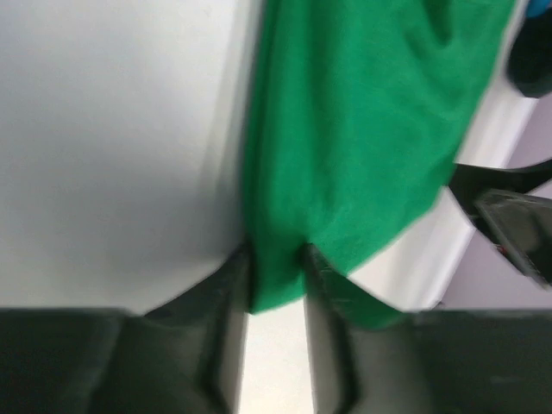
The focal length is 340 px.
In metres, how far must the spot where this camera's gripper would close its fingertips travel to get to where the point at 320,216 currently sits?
0.025

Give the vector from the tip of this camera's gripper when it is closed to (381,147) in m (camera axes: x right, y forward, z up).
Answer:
(0.057, 0.029, 0.050)

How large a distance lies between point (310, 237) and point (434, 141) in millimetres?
129

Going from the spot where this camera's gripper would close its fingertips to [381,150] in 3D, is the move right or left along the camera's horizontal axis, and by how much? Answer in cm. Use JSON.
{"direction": "right", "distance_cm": 5.7}

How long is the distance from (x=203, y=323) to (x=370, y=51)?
0.417 ft

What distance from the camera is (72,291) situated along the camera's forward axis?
9.5 centimetres

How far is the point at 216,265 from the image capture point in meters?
0.137

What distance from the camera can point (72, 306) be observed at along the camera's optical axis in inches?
3.83

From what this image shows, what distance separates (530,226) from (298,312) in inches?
6.96

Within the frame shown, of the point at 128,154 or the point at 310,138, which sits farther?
the point at 310,138

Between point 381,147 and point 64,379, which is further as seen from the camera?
point 381,147

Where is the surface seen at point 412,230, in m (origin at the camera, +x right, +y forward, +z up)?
(0.138, 0.344, -0.023)

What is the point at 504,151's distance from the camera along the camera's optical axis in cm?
57.1

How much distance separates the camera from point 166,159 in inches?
3.94

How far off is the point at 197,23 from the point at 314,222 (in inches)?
3.55

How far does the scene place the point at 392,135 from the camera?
183 millimetres

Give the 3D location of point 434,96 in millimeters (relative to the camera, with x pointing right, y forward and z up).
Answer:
(93, 199, 67)

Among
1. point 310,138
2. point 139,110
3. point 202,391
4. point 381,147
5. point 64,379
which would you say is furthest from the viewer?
point 381,147

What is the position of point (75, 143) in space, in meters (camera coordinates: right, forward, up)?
(-0.049, 0.080, 0.015)

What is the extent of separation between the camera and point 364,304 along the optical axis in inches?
3.14

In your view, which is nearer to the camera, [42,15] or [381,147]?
[42,15]

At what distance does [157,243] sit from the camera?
0.363 ft

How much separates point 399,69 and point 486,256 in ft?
2.414

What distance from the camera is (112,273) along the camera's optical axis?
4.03 inches

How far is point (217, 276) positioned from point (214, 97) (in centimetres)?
5.5

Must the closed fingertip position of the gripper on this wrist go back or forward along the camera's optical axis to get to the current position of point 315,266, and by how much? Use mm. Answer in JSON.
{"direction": "back", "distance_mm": 37}

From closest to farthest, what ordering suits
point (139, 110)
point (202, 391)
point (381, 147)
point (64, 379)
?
point (64, 379) → point (202, 391) → point (139, 110) → point (381, 147)
